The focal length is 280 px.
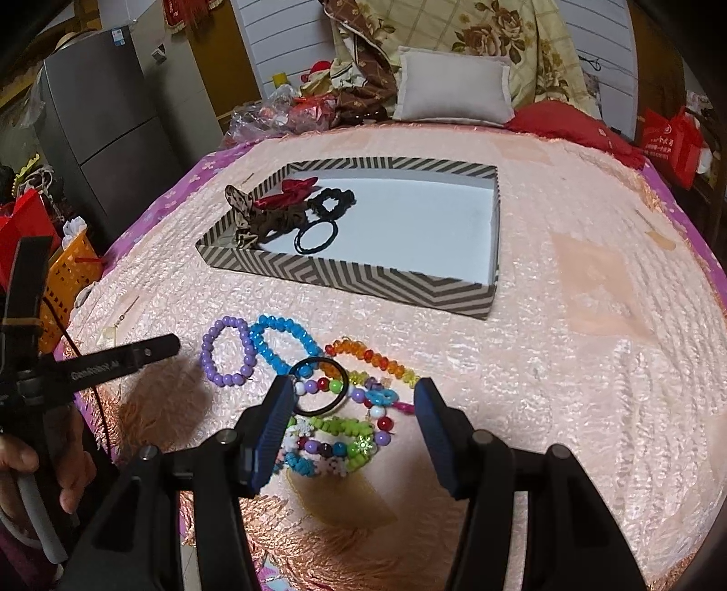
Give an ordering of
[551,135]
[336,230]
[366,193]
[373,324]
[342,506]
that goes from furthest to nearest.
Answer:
[551,135] → [366,193] → [336,230] → [373,324] → [342,506]

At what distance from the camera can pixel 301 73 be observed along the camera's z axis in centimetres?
88.6

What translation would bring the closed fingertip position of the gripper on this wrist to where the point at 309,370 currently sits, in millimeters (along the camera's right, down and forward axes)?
(-31, 7, 67)

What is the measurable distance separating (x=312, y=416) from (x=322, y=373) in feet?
0.118

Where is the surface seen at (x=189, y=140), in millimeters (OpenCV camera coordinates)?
(-1029, -1081, 1302)

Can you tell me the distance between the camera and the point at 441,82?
2.166 ft

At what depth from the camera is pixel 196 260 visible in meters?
0.344

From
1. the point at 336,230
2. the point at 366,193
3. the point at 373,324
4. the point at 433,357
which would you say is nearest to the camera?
the point at 433,357

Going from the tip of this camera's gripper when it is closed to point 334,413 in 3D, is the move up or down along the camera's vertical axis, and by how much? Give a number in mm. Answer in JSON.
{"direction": "down", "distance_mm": 32}

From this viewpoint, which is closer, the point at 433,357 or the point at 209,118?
the point at 433,357

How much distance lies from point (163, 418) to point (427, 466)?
218mm

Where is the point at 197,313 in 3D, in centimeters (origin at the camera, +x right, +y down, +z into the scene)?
(-16.7, 0.3, 27.1)

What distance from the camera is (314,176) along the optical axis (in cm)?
41.2

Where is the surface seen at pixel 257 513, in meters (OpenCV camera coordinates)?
(-0.060, 0.130, 0.137)

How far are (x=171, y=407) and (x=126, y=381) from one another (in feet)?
0.306

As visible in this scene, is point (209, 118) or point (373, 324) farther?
point (209, 118)

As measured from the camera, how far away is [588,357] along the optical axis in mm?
152

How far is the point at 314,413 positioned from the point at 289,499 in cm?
6.1

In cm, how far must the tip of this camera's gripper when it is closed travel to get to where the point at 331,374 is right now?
6.6

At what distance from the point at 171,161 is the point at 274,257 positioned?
150.0 cm

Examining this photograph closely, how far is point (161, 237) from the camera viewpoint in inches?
17.57

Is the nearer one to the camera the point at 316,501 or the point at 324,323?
the point at 316,501

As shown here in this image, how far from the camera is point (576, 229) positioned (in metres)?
0.240

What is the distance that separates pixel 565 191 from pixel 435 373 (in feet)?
1.175

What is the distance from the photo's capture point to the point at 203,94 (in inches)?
40.52

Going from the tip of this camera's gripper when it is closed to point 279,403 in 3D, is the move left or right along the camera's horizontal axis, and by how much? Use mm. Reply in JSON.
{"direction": "left", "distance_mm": 28}

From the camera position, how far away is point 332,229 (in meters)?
0.307
